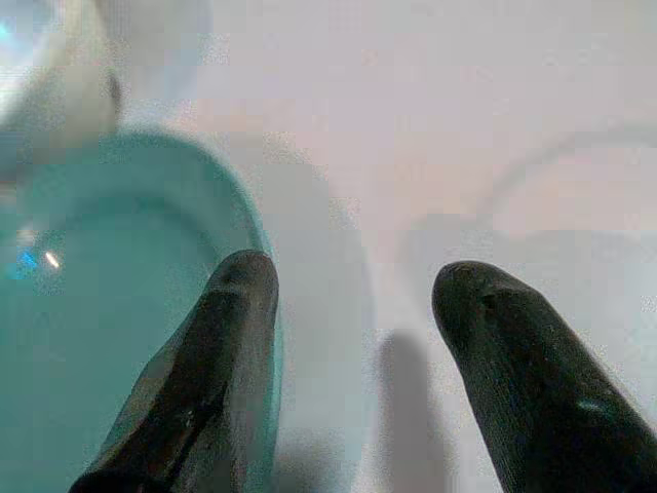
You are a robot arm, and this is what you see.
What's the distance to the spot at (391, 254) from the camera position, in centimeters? 14.2 centimeters
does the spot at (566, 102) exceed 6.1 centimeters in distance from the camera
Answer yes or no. yes
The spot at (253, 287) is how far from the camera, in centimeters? 8.2 centimeters
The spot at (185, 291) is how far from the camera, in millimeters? 154 millimeters
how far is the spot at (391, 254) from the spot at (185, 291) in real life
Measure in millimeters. 77 millimeters
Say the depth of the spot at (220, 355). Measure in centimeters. 6.4 centimeters
